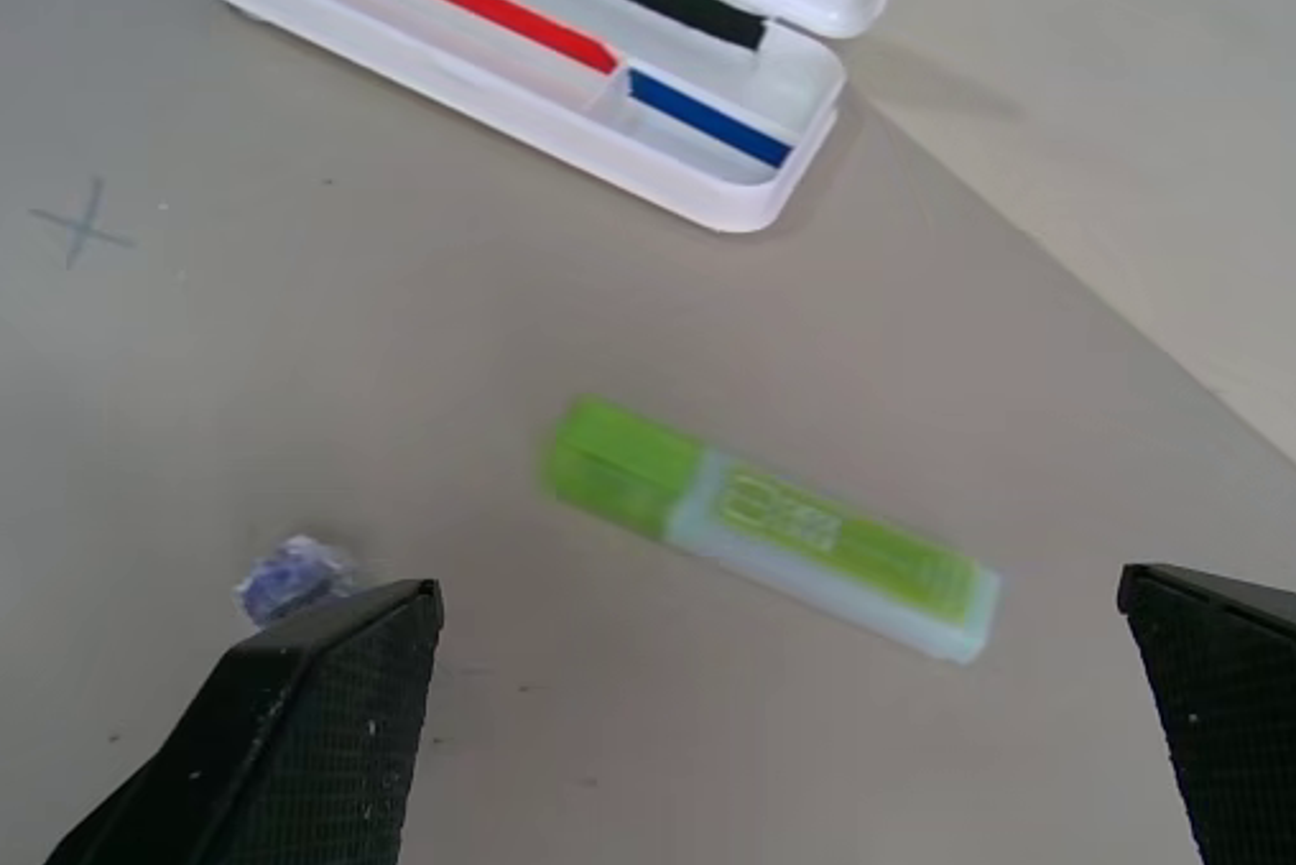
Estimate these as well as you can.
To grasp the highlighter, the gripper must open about 2.2 cm.
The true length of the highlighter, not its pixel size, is 10.5 cm.
